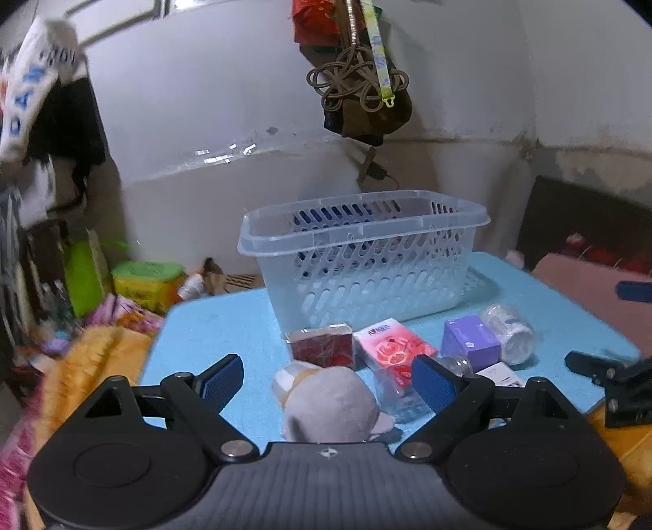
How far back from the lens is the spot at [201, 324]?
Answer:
approximately 390 mm
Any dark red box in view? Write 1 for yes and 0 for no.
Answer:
1
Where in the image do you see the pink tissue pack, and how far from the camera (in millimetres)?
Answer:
[391, 347], 267 mm
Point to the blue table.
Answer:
[228, 326]
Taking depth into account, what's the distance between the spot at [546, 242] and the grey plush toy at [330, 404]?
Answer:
approximately 1257 mm
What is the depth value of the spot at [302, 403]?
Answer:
approximately 186 mm
